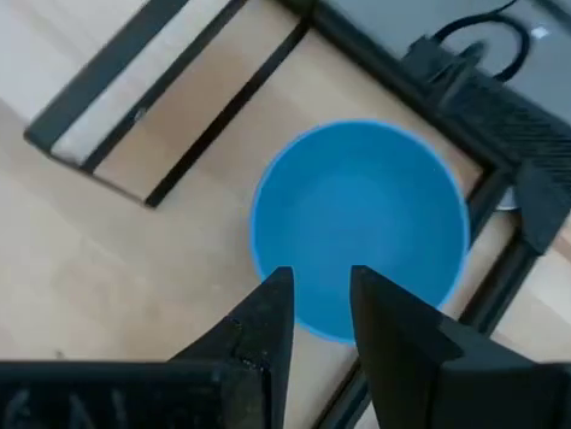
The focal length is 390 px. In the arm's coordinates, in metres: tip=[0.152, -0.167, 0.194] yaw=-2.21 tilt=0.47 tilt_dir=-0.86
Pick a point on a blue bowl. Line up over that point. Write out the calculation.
Blue bowl: pixel (359, 205)
Going straight down, the gripper lands at: (265, 263)
Gap right in the image ≈ 0.078 m
Gap up in the image ≈ 0.048 m
Image right, in the arm's axes = (cos(yaw), sin(yaw)) = (cos(-2.21), sin(-2.21)) = (-0.597, -0.803)
Image up, in the arm's axes = (-sin(yaw), cos(yaw)) = (0.803, -0.597)
Move = gap right × image right + gap up × image up = 0.078 × (-0.597, -0.803) + 0.048 × (0.803, -0.597) = (-0.008, -0.091) m
New position = tip + move = (0.152, -0.167) + (-0.008, -0.091) = (0.144, -0.258) m
Length of the move = √((-0.008)² + (-0.091)²) = 0.091 m
Lined up before the move (within 0.02 m)? 0.091 ≥ 0.02, so no
